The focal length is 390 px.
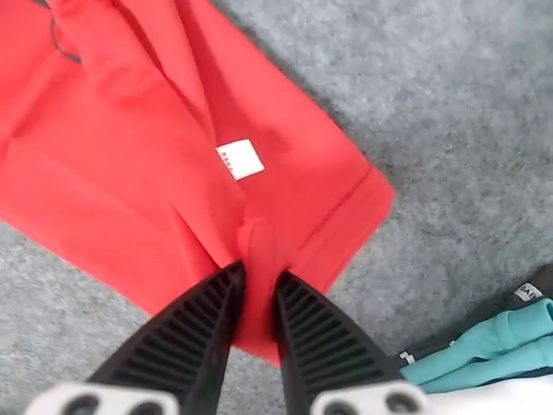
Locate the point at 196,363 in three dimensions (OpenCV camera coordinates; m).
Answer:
(-0.020, 0.035, 0.088)

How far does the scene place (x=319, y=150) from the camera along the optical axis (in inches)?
7.09

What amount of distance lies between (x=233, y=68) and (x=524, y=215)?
0.171 m

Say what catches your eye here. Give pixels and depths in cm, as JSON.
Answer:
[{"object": "white tag", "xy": [239, 158], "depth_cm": 18.0}, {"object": "red shirt", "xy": [130, 173], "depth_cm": 18.3}]

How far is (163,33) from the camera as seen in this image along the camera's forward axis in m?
0.160

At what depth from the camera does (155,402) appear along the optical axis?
70 mm

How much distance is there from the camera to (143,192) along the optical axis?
186mm

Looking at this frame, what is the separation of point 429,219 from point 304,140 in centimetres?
8.4

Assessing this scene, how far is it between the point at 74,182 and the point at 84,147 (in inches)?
0.71

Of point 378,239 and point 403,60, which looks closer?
point 403,60

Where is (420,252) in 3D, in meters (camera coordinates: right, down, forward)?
(0.075, 0.025, 0.218)

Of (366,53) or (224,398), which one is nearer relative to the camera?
(366,53)

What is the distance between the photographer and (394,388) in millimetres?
76

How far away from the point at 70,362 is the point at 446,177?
9.53 inches

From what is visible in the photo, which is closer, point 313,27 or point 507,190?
point 313,27

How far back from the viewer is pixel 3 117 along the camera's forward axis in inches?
6.75

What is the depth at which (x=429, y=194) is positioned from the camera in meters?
0.207

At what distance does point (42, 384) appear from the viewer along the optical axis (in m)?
0.241
